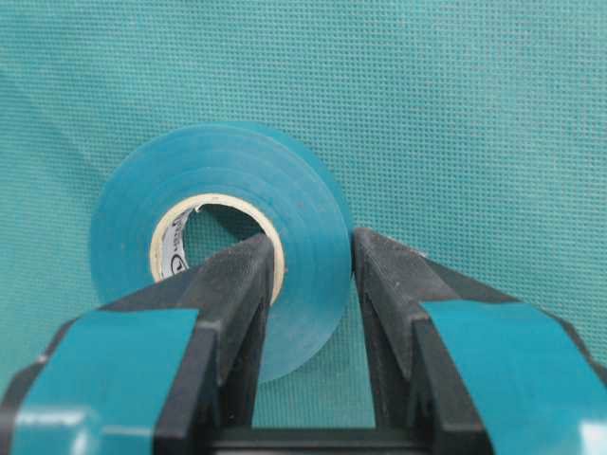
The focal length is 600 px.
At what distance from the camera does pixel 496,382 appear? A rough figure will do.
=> 70 millimetres
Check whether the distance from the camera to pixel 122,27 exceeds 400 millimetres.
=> no
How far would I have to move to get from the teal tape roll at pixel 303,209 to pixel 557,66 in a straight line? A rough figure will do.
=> 73 millimetres
